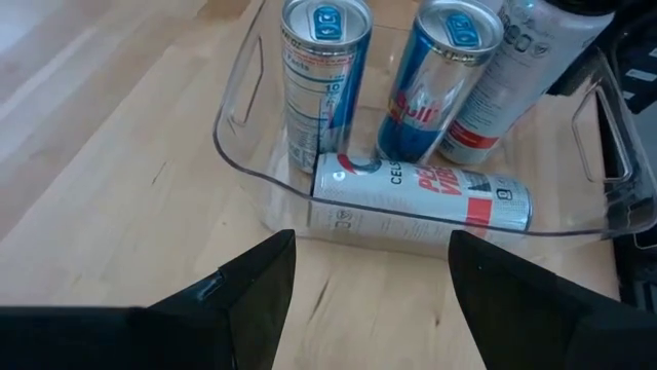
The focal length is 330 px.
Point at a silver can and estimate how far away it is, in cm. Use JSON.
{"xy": [326, 25], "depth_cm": 19.0}
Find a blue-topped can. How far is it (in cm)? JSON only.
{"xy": [455, 37], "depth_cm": 20.9}
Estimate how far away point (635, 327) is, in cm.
4.6
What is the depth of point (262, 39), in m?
0.39
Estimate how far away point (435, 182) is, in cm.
24.8
